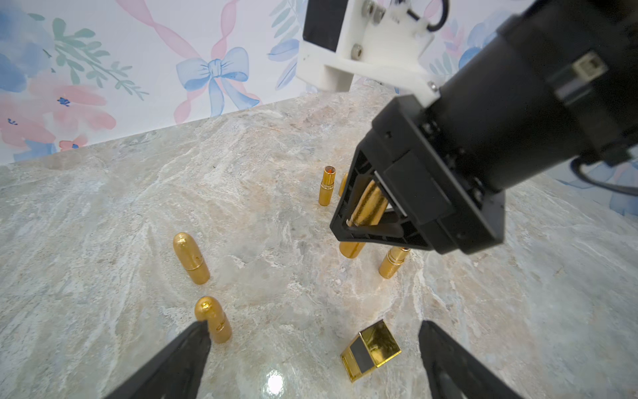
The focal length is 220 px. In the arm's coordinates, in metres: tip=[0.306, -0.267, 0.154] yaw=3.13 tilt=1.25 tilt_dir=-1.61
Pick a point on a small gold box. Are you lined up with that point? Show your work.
Small gold box: at (371, 345)
Spot straight below the gripper: (300, 386)
Offset right in the picture ≈ 0.048 m
Offset up in the picture ≈ 0.013 m
Picture right, in the arm's axes = (cos(yaw), sin(yaw)) = (cos(3.13), sin(3.13)) = (-1.000, 0.012)
Picture up, in the arm's axes = (-sin(yaw), cos(yaw)) = (-0.012, -1.000)
Move = offset right · picture right + offset up · picture up = 0.048 · (-1.000, 0.012) + 0.013 · (-0.012, -1.000) = (-0.048, -0.012) m
New position = tip + move = (0.306, -0.267) + (-0.048, -0.012) = (0.258, -0.279) m
Distance to move = √((-0.048)² + (-0.012)²) = 0.049 m
Lined up (within 0.02 m)? 0.049 ≥ 0.02, so no
